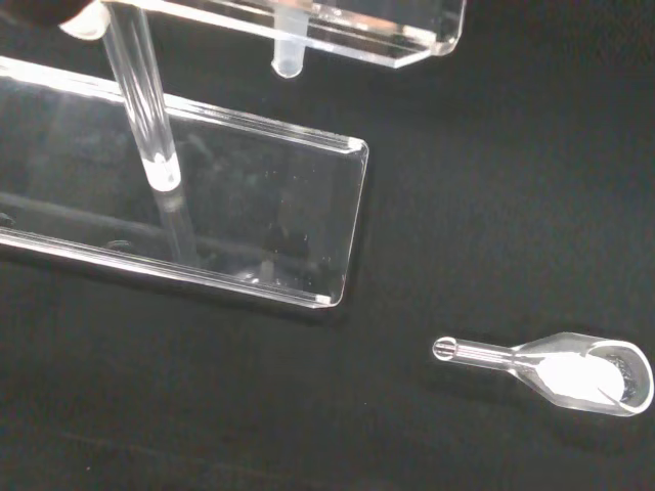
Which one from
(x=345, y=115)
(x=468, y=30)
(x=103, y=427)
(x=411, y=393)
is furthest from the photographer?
(x=468, y=30)

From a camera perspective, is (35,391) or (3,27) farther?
(3,27)

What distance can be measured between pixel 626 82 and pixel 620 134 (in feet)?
0.128

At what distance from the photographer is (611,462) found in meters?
0.302

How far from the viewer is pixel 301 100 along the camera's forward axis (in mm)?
354

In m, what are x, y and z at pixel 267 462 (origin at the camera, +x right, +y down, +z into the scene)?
(-0.028, 0.097, 0.283)

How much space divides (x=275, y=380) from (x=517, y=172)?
0.584 feet

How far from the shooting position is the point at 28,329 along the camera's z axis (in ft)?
0.953

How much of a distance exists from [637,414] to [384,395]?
0.417ft

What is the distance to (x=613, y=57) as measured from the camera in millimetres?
393

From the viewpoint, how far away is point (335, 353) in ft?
0.998

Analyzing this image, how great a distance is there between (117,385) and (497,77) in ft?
0.893

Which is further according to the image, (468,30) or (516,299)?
(468,30)

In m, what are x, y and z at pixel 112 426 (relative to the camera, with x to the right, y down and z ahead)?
(-0.097, 0.080, 0.280)

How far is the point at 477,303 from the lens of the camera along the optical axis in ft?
1.059

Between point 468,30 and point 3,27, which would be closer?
point 3,27

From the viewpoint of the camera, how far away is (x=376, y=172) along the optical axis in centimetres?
34.3

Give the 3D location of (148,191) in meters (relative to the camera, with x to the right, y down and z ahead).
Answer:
(-0.093, -0.028, 0.321)

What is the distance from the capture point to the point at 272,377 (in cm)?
29.6

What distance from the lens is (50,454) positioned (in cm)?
27.3

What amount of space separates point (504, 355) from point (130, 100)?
0.682ft

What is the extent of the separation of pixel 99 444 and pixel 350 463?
0.365ft

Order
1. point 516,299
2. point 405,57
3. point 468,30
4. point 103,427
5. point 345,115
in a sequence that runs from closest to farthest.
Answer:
point 405,57
point 103,427
point 516,299
point 345,115
point 468,30
